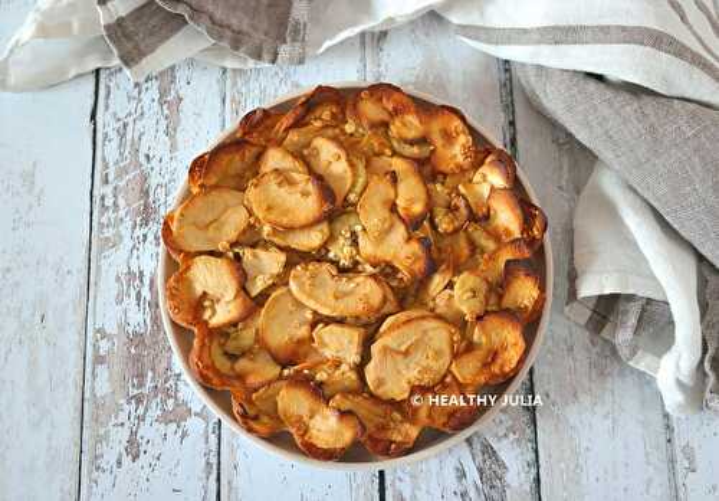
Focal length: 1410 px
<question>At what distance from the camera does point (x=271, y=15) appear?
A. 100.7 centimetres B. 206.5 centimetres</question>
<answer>A</answer>
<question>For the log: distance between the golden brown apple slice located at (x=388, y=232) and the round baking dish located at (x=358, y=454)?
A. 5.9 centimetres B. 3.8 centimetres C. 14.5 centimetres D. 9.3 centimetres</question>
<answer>C</answer>
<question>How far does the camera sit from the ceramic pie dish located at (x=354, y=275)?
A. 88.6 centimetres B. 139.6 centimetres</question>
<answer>A</answer>
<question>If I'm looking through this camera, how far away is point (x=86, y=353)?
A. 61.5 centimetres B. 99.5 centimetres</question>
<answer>B</answer>
